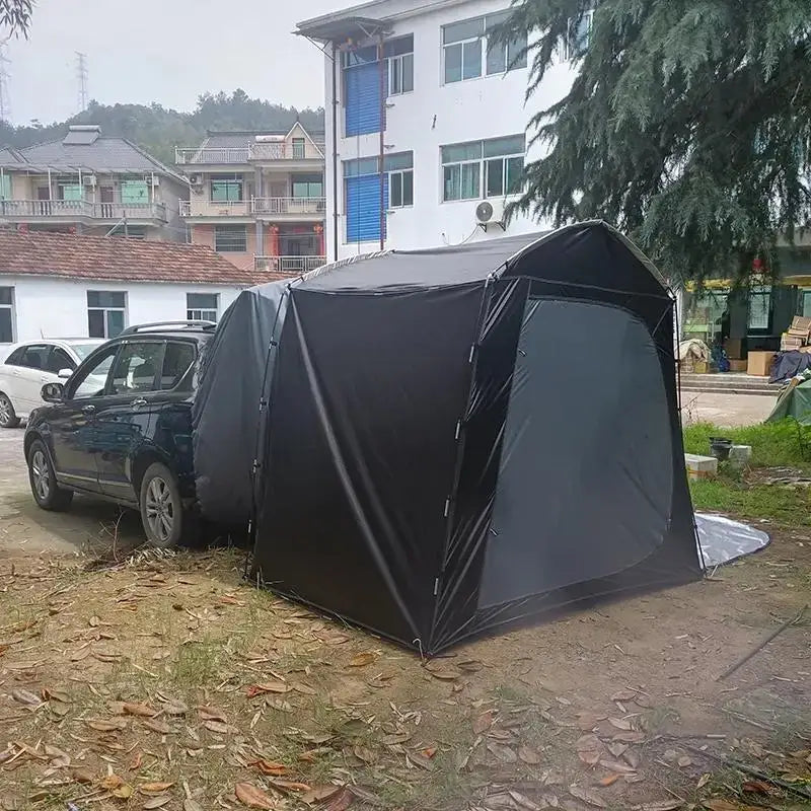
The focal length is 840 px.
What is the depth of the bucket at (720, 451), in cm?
936.7
